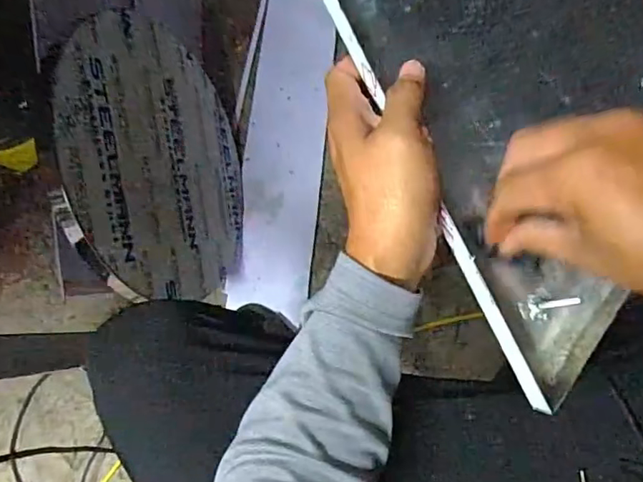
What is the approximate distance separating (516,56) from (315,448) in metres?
0.272

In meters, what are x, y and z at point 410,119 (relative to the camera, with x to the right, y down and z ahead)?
(0.048, -0.066, 0.303)

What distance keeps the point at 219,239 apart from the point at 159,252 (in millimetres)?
158

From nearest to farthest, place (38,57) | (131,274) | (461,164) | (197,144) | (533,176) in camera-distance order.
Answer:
1. (533,176)
2. (461,164)
3. (38,57)
4. (131,274)
5. (197,144)

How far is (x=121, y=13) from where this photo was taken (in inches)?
28.19

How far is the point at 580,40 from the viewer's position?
35.6 cm

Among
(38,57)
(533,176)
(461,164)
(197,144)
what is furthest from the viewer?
(197,144)

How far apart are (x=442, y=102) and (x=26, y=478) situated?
939mm

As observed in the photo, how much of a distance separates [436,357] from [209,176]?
0.581m

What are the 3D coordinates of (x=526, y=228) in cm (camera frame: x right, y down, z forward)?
(11.3, -0.6, 30.4)

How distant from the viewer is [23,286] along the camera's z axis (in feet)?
3.149

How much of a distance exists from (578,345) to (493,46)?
0.643ft

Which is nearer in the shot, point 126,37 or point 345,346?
point 345,346

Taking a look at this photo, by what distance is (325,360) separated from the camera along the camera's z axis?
0.982ft

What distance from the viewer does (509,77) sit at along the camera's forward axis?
1.168 ft

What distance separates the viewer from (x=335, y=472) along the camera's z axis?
0.296 meters

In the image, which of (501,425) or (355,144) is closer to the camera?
(355,144)

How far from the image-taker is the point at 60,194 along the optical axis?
1.973ft

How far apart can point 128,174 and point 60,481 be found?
1.914 feet

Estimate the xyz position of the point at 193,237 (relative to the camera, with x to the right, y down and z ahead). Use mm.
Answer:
(-191, -4, 801)

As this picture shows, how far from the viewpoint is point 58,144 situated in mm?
592

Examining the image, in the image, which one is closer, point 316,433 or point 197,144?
point 316,433

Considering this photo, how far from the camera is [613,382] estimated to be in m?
0.369
